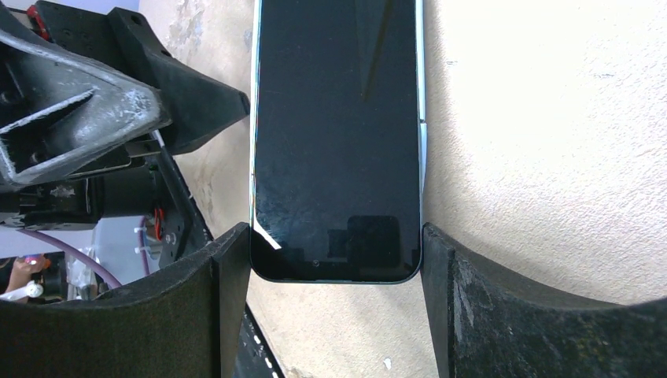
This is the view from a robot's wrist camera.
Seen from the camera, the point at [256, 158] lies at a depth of 5.7 inches.
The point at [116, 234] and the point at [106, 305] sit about 25.6 inches from each other.
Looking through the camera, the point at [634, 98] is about 4.1 inches away.
